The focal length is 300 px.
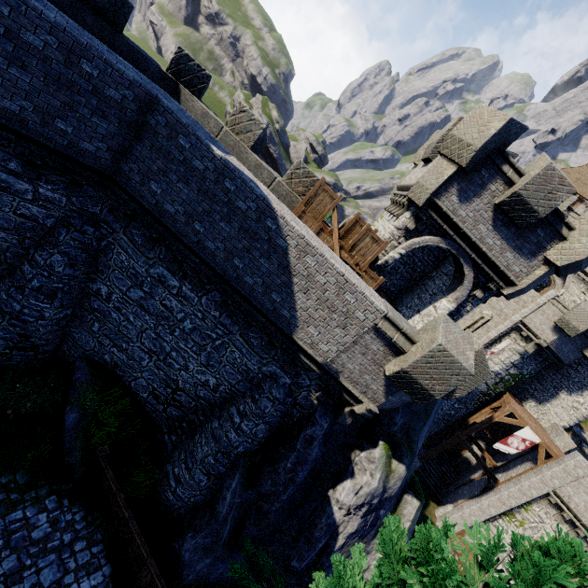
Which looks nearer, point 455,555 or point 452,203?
point 452,203

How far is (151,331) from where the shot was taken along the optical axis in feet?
34.8

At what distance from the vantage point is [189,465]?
1062 centimetres

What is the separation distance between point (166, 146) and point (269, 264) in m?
4.12

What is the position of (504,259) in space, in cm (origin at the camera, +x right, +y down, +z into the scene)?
(789, -132, 1124)

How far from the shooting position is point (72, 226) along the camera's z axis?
30.3ft

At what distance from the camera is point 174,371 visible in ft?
36.2

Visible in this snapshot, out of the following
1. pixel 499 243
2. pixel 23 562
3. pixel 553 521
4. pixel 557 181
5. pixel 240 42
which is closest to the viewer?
pixel 23 562

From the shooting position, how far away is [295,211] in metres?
11.4

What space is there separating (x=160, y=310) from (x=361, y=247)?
776 centimetres

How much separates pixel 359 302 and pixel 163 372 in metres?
7.73

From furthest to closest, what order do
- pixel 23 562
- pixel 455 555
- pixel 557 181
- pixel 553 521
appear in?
pixel 455 555, pixel 553 521, pixel 557 181, pixel 23 562

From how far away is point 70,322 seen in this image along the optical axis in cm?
1110

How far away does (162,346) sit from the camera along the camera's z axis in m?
10.7

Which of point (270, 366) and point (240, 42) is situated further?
point (240, 42)

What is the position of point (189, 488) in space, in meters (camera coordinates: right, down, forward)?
(-3.74, 6.90, 10.60)

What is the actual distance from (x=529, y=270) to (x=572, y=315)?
13445mm

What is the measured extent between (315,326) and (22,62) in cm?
896

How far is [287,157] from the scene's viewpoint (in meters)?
63.4

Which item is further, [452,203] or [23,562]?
[452,203]

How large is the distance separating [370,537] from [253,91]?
3560 inches

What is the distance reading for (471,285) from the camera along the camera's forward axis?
12.0 metres

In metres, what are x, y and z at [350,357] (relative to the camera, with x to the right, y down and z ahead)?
(1.70, 1.93, 9.06)
